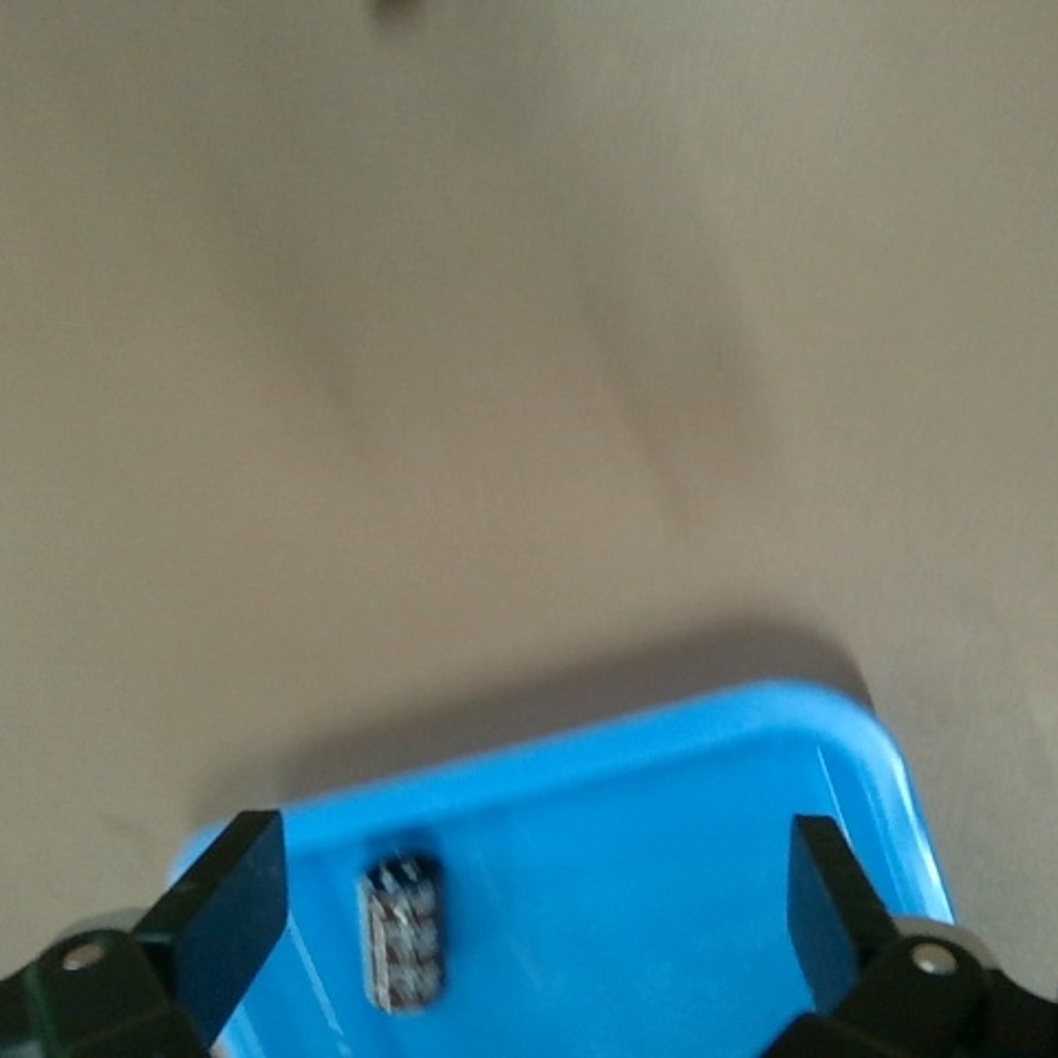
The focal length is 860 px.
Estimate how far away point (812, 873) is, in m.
0.134
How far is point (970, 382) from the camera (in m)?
0.252
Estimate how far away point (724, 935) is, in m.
0.293
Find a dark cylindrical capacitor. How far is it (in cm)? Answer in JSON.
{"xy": [400, 891], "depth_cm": 29.9}
